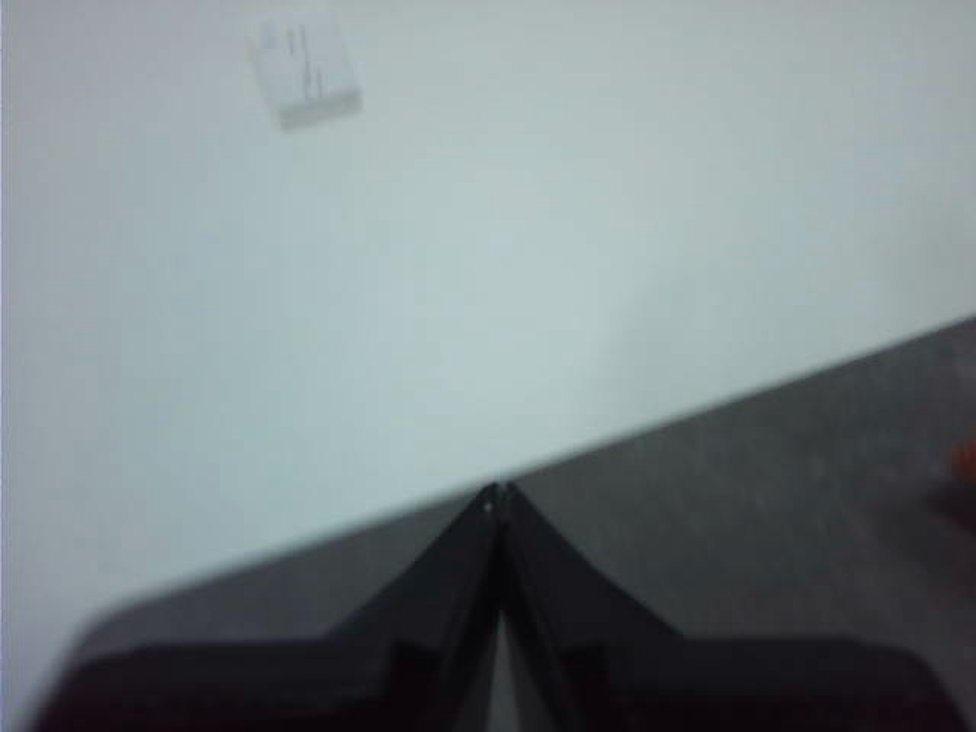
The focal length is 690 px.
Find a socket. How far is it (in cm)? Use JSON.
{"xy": [305, 73], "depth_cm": 69.8}
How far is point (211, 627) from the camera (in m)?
0.695
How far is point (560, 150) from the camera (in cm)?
78.7
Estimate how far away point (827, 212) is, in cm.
87.9
